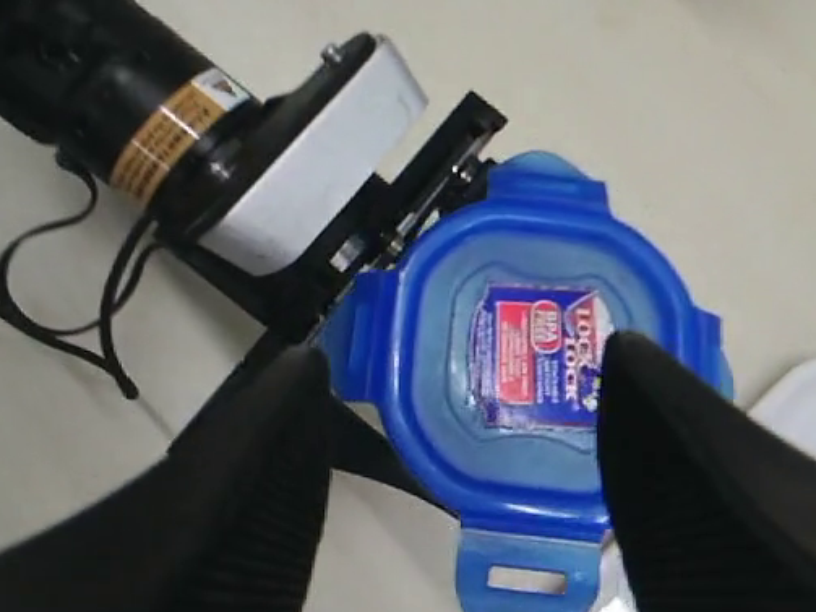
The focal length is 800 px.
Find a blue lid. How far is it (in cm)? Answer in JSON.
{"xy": [472, 344], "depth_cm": 20.1}
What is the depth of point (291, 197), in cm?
20.7
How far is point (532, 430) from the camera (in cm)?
19.6
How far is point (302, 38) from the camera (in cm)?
42.1
